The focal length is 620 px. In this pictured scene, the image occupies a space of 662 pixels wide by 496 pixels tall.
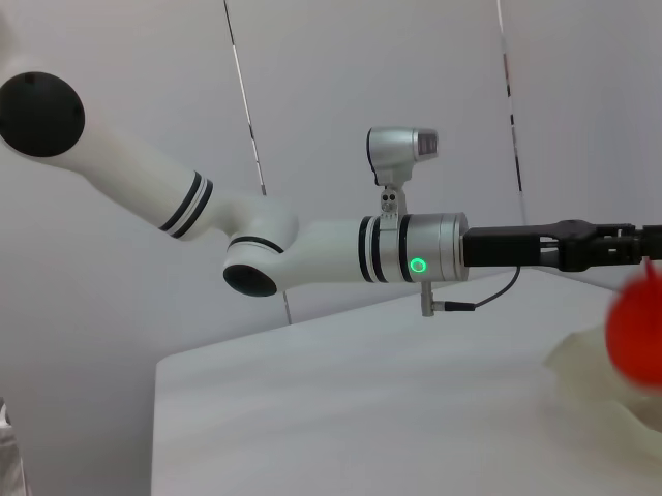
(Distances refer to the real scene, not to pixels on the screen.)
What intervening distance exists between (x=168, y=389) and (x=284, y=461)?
10.54 inches

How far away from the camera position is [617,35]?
730mm

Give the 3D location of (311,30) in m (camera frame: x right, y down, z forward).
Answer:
(-0.036, -0.305, 0.875)

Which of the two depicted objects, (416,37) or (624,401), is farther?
(416,37)

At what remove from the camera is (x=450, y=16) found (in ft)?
3.02

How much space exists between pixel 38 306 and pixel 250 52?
0.44 meters

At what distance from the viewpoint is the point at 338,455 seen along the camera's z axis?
529 mm

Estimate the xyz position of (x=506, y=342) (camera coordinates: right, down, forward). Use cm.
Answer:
(19.2, 10.6, 71.7)

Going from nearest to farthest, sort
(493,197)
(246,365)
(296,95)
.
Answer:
(246,365), (296,95), (493,197)

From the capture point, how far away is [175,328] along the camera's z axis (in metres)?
0.89

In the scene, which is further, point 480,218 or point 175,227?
point 480,218

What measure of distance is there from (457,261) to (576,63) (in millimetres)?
444

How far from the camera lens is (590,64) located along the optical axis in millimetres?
784

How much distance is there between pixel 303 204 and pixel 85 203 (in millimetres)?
294

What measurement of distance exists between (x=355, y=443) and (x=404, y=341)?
24.6 centimetres

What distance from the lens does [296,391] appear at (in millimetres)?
678

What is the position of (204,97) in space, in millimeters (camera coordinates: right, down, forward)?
(-181, -206, 852)

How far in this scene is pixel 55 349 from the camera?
33.49 inches

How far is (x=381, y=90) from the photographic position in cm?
91.3

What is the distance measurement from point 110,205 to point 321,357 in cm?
34.8

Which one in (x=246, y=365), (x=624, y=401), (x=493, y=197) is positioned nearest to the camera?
(x=624, y=401)

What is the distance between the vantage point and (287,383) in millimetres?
703
